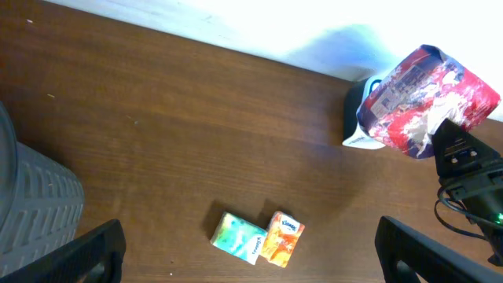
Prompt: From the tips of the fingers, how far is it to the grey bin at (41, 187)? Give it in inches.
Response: Approx. 9 inches.

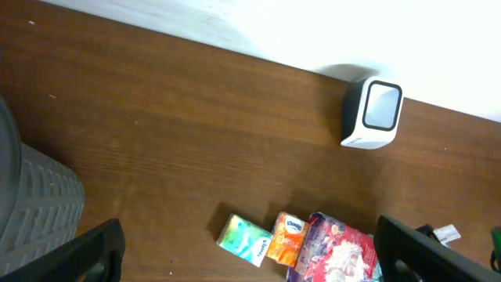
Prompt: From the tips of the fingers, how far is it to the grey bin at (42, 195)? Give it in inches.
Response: Approx. 8 inches.

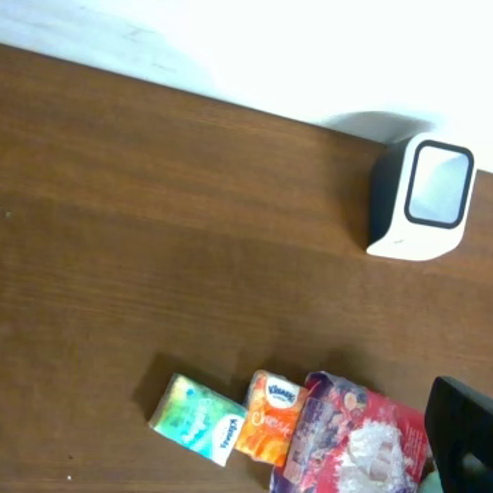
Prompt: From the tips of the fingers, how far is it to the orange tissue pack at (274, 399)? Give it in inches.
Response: Approx. 14 inches.

